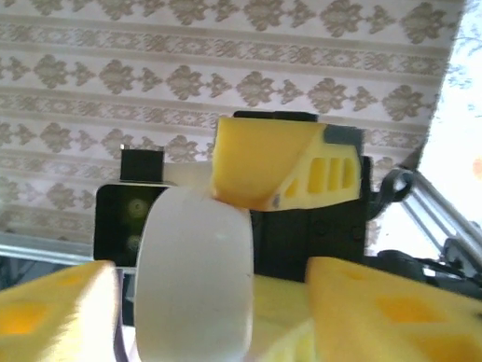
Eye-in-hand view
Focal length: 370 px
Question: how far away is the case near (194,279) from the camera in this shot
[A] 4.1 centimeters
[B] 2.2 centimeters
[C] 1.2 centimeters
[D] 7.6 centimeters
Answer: D

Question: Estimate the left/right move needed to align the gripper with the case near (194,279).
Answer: Left by 0.4 centimeters

